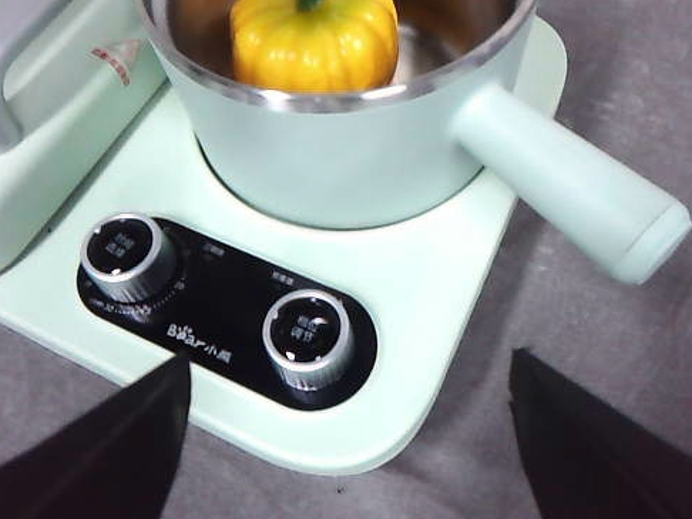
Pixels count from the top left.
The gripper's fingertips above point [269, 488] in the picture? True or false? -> True.
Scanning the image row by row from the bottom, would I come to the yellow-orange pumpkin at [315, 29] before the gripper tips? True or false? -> False.
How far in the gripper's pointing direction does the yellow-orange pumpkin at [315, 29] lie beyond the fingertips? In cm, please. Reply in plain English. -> The gripper's remaining advance to be level with the yellow-orange pumpkin at [315, 29] is 18.8 cm.
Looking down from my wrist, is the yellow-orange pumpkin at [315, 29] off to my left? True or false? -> true
